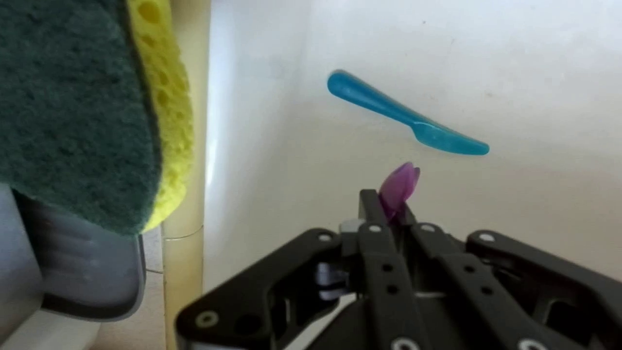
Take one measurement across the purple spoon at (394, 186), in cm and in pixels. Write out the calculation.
True span ≈ 1.3 cm
Edge pixels: (385, 179), (408, 197)
Span in the image = √((408 − 385)² + (197 − 179)²) = 29 px
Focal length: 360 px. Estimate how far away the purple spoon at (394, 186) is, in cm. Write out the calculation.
Distance from the camera = focal length × true span / span in the image = 360 × 1.3 / 29 = 16.1 cm
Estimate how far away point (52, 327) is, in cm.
22.0
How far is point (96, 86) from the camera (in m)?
0.10
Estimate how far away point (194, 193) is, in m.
0.22
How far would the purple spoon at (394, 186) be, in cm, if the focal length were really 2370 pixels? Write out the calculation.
Distance from the camera = focal length × true span / span in the image = 2370 × 1.3 / 29 = 106.2 cm
